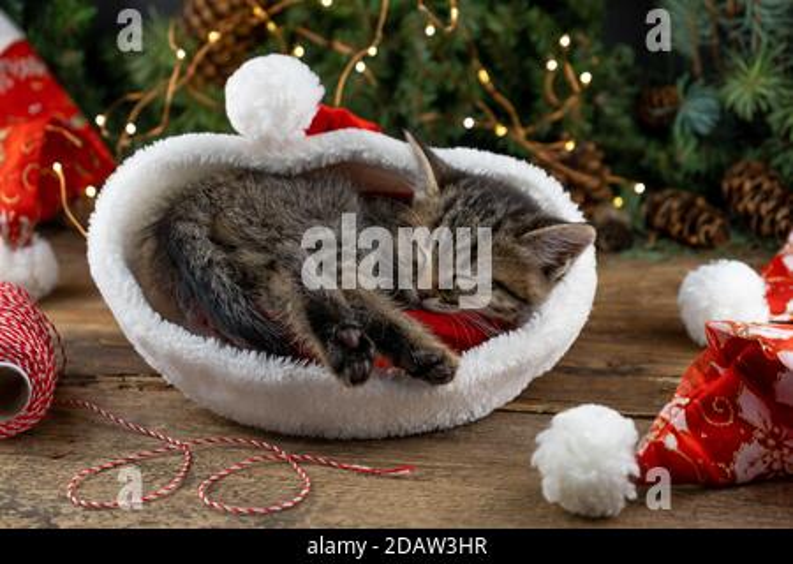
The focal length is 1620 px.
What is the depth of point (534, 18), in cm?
117.7
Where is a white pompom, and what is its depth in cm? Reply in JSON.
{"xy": [589, 460], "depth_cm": 75.5}
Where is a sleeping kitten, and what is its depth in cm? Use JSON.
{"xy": [342, 328], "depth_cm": 80.7}
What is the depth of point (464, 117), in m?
1.195
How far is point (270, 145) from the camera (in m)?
0.915
